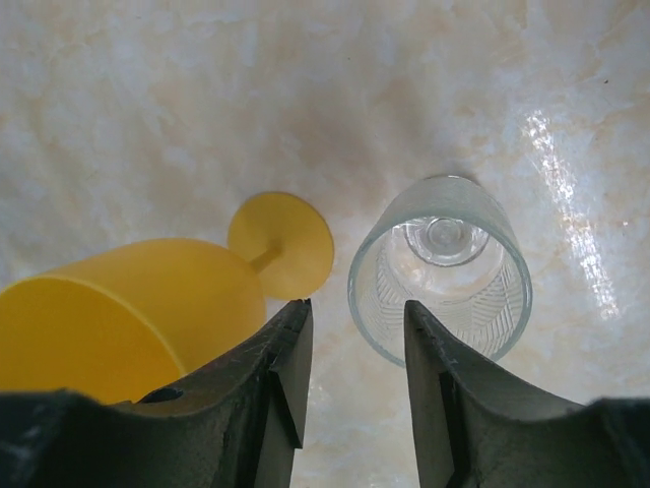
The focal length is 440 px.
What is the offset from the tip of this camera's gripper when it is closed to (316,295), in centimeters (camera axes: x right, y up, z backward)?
(-1.6, -1.4, -15.4)

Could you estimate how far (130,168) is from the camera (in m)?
0.32

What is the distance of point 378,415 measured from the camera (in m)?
0.32

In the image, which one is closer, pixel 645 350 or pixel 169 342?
pixel 169 342

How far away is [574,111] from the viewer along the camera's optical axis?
0.23 metres

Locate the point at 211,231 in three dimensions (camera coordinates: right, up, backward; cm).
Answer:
(-7.7, 0.9, -31.2)

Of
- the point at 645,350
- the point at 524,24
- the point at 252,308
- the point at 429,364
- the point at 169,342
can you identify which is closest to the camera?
the point at 429,364

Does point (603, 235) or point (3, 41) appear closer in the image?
point (603, 235)

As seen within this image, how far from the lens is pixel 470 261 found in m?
0.26

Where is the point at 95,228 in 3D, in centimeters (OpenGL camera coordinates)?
(-16.8, 1.2, -34.0)

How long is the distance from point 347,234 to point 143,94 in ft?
0.53

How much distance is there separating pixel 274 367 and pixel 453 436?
3.8 centimetres

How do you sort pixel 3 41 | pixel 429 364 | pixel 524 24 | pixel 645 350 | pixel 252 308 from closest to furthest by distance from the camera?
pixel 429 364, pixel 252 308, pixel 524 24, pixel 645 350, pixel 3 41

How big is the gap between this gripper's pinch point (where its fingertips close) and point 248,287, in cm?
5.8

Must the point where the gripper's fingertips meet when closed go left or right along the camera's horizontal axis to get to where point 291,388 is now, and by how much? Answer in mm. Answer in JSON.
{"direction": "left", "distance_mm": 18}

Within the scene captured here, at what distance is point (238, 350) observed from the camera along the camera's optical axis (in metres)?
0.10

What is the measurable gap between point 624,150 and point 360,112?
148 millimetres

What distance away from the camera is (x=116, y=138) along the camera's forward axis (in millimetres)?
313

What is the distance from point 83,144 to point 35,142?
0.04m

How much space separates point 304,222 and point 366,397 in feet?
0.44

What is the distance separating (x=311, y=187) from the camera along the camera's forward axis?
28.1 centimetres

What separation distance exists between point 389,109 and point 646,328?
202 millimetres

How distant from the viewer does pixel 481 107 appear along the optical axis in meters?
0.24

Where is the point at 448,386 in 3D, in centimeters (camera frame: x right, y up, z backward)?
(2.2, -2.6, -7.8)

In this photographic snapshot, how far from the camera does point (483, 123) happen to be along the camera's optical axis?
24.0 centimetres

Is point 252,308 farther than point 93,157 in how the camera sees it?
No

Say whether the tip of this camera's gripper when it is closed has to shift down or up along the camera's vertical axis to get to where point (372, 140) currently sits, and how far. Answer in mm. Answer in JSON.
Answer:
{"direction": "up", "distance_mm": 83}
